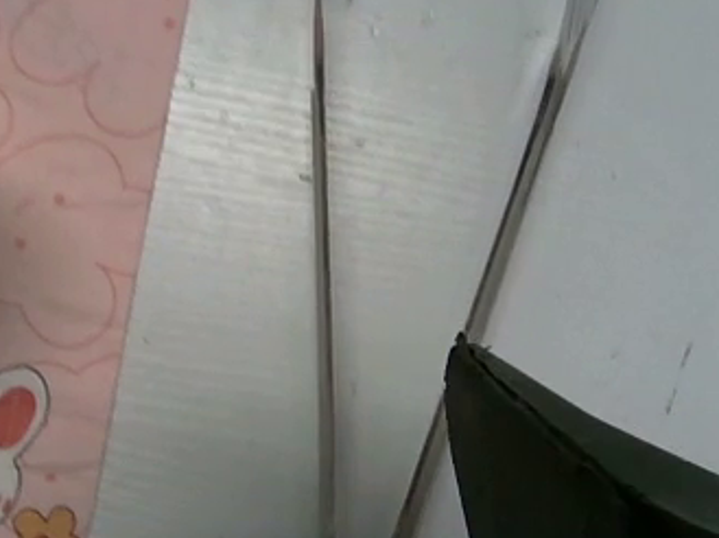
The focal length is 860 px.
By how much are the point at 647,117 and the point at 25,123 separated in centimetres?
21.1

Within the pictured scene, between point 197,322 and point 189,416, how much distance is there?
3.2cm

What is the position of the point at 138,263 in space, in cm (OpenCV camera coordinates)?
(-7.5, -0.2, 28.6)

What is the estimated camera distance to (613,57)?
11.78 inches

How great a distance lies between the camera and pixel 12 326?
0.283 m

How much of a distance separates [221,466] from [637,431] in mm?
140

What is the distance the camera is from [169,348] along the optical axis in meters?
0.287

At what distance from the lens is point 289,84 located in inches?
11.42

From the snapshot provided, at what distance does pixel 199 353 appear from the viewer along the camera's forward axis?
11.33 inches

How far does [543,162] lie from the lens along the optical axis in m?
0.297

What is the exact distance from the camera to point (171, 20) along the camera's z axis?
28.7 centimetres

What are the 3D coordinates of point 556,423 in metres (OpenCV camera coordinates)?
(0.024, 0.019, 0.108)

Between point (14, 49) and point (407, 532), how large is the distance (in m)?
0.213

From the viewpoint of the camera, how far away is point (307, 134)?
0.953ft

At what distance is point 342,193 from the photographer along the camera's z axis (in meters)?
0.291

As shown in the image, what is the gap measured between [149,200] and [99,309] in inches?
1.62

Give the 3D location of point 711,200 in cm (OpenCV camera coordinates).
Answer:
(11.6, -2.3, 30.1)

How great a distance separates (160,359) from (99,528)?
0.062 metres
